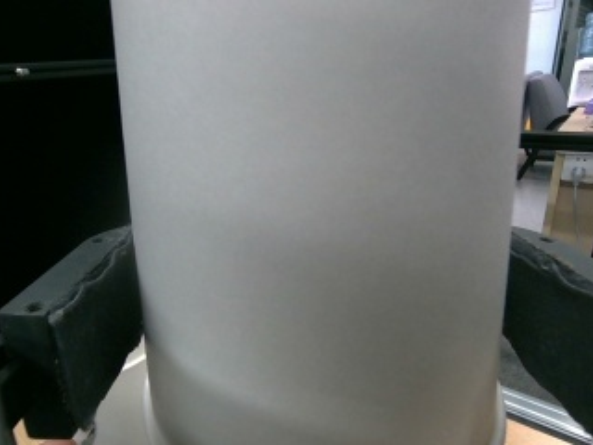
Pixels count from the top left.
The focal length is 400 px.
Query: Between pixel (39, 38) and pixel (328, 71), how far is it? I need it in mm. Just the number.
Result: 1171
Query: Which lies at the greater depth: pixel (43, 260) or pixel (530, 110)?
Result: pixel (530, 110)
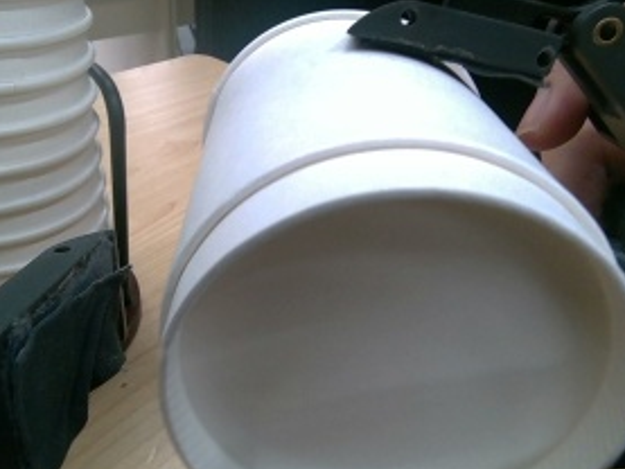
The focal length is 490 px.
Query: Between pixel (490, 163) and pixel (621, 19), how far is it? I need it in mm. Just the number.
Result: 63
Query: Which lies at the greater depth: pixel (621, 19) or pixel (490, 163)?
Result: pixel (621, 19)
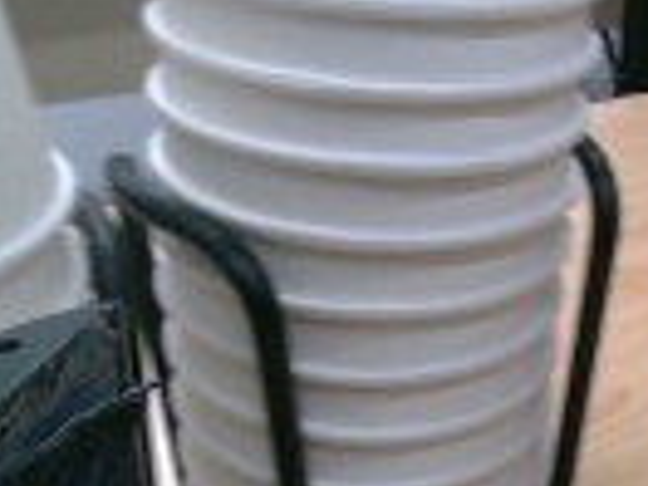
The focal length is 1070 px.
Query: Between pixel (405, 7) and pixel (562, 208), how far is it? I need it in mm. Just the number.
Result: 56
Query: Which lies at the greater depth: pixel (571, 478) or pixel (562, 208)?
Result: pixel (571, 478)
